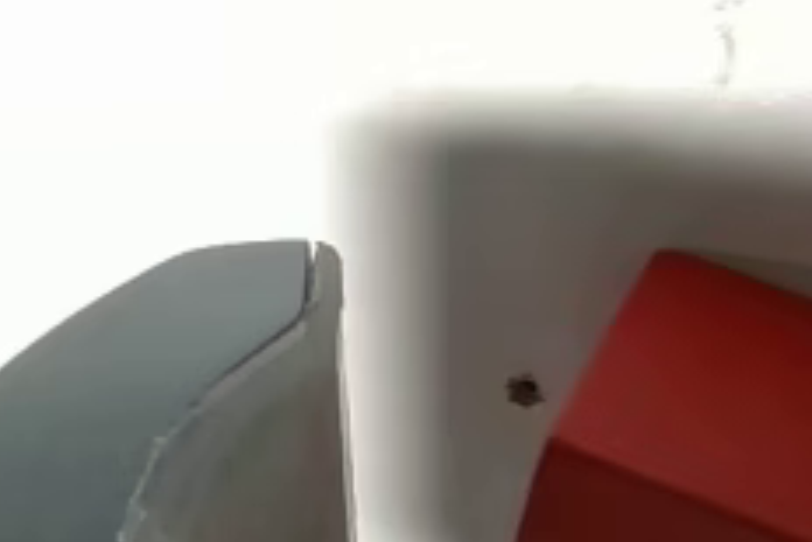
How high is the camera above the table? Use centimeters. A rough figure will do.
14
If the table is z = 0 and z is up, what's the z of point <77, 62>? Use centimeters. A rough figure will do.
0
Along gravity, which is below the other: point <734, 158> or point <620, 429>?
point <734, 158>
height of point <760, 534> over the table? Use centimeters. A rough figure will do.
4
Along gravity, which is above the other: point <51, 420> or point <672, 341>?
point <51, 420>
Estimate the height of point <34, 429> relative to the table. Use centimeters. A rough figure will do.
8
